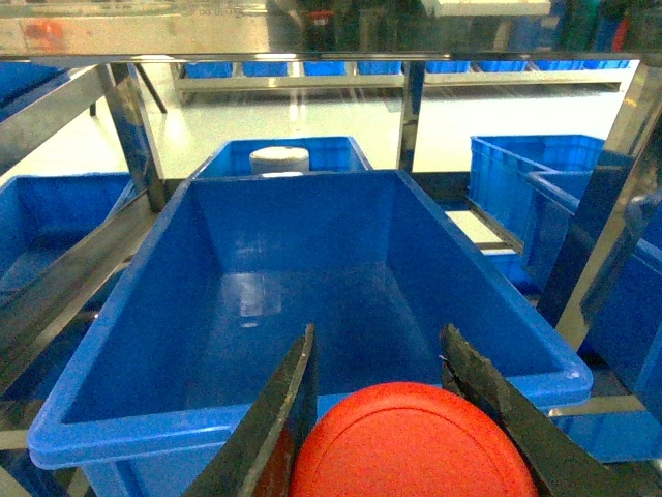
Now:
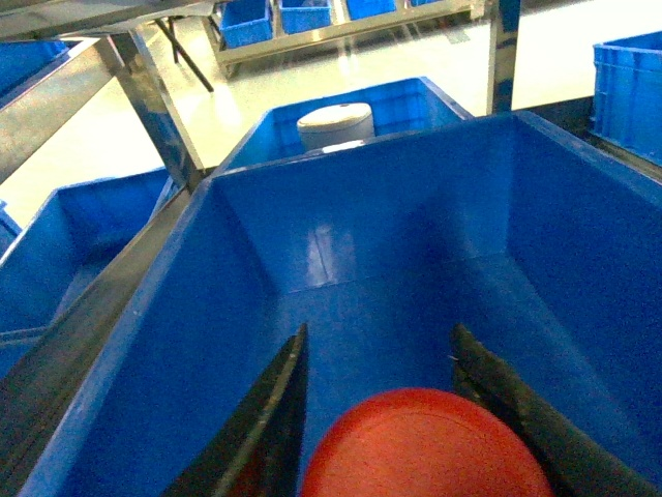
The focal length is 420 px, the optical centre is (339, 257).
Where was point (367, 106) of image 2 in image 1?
[306, 151]
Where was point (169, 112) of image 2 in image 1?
[143, 125]
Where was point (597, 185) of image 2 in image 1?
[424, 215]
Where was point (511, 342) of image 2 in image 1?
[377, 314]
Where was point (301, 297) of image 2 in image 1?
[239, 278]
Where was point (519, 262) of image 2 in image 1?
[392, 269]
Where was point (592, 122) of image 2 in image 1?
[467, 190]
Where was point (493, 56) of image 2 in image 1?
[402, 130]
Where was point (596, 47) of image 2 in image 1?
[472, 138]
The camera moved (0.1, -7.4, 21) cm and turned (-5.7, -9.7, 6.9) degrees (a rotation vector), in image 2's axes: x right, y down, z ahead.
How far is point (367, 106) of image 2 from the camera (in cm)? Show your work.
Match in image 1: (306, 151)
Lens distortion: small
Corrected for the turn = (306, 151) rotated by (5.7, 9.7, -6.9) degrees = (362, 106)
Disparity in x = 362 - 367 = -5 px, too small to triangulate
Depth ~ 79.9 cm
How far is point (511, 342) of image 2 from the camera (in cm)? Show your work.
Match in image 1: (377, 314)
Lens distortion: small
Corrected for the turn = (377, 314) rotated by (5.7, 9.7, -6.9) degrees = (454, 264)
Disparity in y = 264 - 342 = -78 px
Pixels from centre = 264 - 257 = 7 px
Depth = (focal length * move down - pixels from centre * move ahead) / disparity = (420 * (-7.4) - 7 * 21) / (-78) = (-3108 - 147) / (-78) = -3255 / (-78) = 41.7 cm
